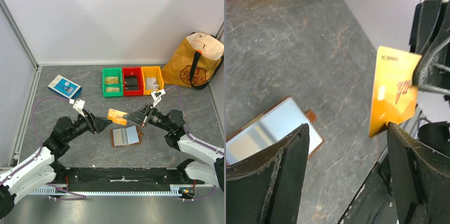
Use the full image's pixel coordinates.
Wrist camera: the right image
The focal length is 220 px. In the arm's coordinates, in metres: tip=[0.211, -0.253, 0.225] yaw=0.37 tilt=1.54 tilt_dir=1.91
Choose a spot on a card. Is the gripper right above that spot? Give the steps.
Card: at (395, 92)
Where the gripper would land: (347, 130)
Offset right in the picture ≈ 0.016 m
Offset up in the picture ≈ 0.024 m
Picture right, in the arm's axes = (cos(yaw), sin(yaw)) = (cos(0.37), sin(0.37)) = (0.932, 0.362)
Picture up, in the arm's axes = (-sin(yaw), cos(yaw)) = (-0.362, 0.932)
Move = offset right * picture right + offset up * picture up = 0.016 * (0.932, 0.362) + 0.024 * (-0.362, 0.932) = (0.006, 0.028) m
New position = tip + move = (0.211, -0.253) + (0.006, 0.028) = (0.217, -0.225) m
Distance to move = sqrt(0.006^2 + 0.028^2) = 0.029 m
Lined up (within 0.02 m)? 0.029 >= 0.02, so no
